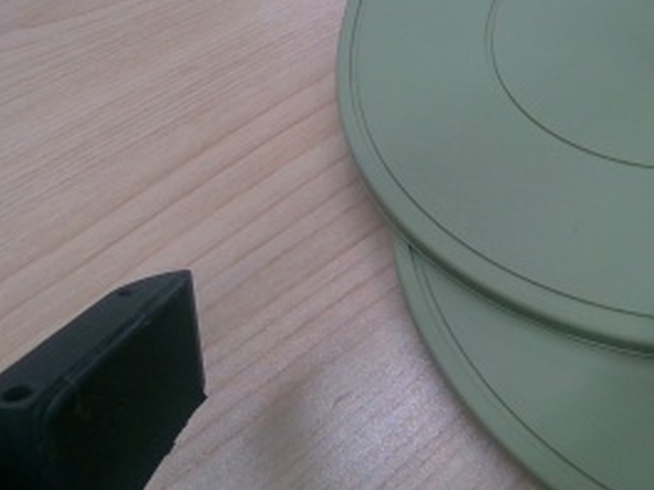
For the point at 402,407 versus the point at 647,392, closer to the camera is the point at 647,392.
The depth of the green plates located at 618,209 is 9.6 centimetres.
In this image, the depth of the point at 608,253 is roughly 9.5 centimetres.
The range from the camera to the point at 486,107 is 11.7 centimetres.
